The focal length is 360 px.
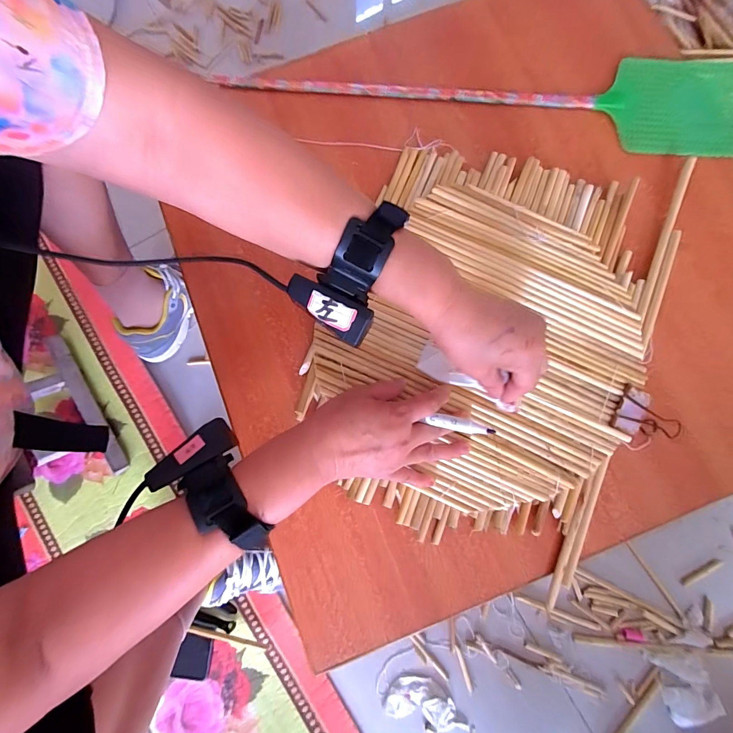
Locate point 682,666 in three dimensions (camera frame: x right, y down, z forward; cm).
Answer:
(47.6, 45.1, 54.2)

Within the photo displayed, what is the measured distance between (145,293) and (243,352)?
0.923ft

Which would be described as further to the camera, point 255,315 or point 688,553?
point 688,553

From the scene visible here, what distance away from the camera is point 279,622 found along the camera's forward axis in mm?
567

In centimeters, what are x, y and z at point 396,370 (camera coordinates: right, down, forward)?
(3.2, 0.5, 38.6)

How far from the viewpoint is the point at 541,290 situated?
394mm

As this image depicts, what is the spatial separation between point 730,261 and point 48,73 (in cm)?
62.1

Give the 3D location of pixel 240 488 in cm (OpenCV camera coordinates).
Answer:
(-9.4, 9.1, 26.9)

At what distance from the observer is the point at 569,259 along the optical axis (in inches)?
15.60

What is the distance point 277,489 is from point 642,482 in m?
0.378

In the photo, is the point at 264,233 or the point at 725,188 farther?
the point at 725,188

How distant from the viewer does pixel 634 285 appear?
40.5 cm

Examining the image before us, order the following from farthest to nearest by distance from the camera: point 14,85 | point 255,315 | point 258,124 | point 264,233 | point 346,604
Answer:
point 255,315 > point 346,604 > point 264,233 > point 258,124 > point 14,85

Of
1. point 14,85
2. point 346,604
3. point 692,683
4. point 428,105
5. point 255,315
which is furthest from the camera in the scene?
point 692,683

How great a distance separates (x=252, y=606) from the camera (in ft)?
1.880

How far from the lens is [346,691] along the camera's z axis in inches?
21.83

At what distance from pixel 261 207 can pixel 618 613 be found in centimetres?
75.1

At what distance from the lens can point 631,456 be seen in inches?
15.24

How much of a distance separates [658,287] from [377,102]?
1.354 ft

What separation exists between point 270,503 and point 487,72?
0.592 meters

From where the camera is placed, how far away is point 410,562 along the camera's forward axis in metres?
0.371

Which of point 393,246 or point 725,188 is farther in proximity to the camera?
point 725,188

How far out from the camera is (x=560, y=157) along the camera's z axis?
17.88 inches
